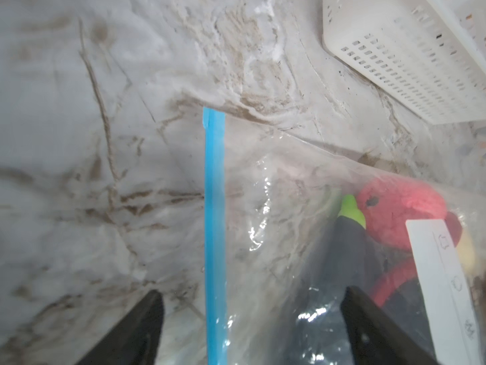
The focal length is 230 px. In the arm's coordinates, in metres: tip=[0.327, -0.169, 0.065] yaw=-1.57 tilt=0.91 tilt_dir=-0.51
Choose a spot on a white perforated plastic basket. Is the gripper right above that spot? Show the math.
White perforated plastic basket: pixel (413, 26)
Going straight down, the gripper lands at: (202, 287)
Gap right in the image ≈ 0.147 m
Gap up in the image ≈ 0.194 m
Image right, in the arm's axes = (cos(yaw), sin(yaw)) = (cos(-1.57), sin(-1.57)) = (0.001, -1.000)
Image up, in the arm's axes = (-sin(yaw), cos(yaw)) = (1.000, 0.001)
Move = gap right * image right + gap up * image up = 0.147 * (0.001, -1.000) + 0.194 * (1.000, 0.001) = (0.194, -0.147) m
New position = tip + move = (0.327, -0.169) + (0.194, -0.147) = (0.521, -0.316) m
Distance to move = sqrt(0.194^2 + (-0.147)^2) = 0.243 m
Lined up (within 0.02 m)? 0.243 >= 0.02, so no
